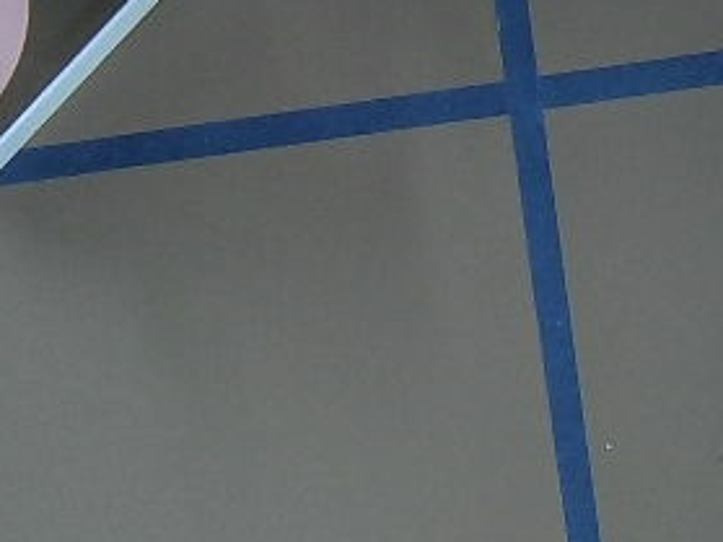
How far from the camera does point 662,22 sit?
0.351 meters

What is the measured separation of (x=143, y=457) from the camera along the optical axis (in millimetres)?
366

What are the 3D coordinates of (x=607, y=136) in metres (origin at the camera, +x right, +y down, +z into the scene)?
(0.072, -0.040, 0.353)

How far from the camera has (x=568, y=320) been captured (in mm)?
354

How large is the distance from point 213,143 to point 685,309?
148 millimetres

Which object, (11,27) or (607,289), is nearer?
(11,27)

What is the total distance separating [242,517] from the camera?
0.363 metres

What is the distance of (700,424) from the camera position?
35.0cm

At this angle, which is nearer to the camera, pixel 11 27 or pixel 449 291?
pixel 11 27

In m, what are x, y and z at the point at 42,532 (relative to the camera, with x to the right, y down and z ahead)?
(-0.095, 0.079, 0.369)

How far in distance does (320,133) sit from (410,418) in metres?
0.088

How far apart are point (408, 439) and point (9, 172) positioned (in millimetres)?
142

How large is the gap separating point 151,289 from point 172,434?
0.143 feet

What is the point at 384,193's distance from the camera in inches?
14.14

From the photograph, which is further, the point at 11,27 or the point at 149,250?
the point at 149,250

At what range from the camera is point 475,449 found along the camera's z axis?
0.356m

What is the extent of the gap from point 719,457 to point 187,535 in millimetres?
161

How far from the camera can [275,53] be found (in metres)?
0.362

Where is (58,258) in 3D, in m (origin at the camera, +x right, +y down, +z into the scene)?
(-0.089, -0.003, 0.368)

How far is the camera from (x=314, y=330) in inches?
14.21

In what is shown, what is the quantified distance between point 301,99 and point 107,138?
0.192 feet
